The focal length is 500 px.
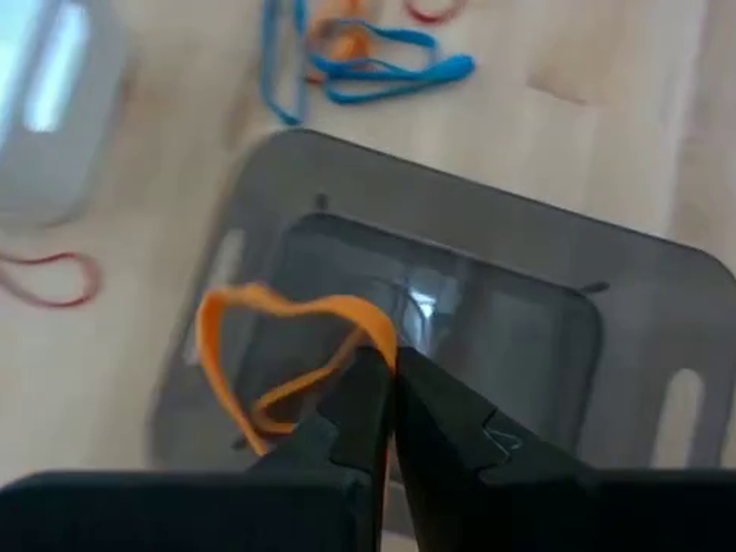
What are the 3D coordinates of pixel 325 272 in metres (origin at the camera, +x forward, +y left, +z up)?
(0.258, 0.022, 0.002)

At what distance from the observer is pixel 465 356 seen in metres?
0.257

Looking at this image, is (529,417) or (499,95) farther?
(499,95)

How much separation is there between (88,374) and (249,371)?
0.271ft

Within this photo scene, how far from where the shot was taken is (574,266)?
0.238 meters

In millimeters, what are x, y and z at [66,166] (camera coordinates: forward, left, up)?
(229, 144, 52)

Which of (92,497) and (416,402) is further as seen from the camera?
(416,402)

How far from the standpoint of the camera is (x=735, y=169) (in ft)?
0.921

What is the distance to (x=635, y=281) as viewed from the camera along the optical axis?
0.223 meters

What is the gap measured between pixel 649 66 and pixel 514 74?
7.7 centimetres

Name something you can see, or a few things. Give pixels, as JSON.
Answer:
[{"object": "orange rubber band", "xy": [287, 341]}]

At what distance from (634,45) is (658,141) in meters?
0.058

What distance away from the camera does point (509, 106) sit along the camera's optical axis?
10.93 inches

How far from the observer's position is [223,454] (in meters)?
0.244

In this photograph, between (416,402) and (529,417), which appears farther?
(529,417)

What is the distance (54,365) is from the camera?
24.5 cm

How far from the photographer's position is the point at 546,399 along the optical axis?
10.12 inches

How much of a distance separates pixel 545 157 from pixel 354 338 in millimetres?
143
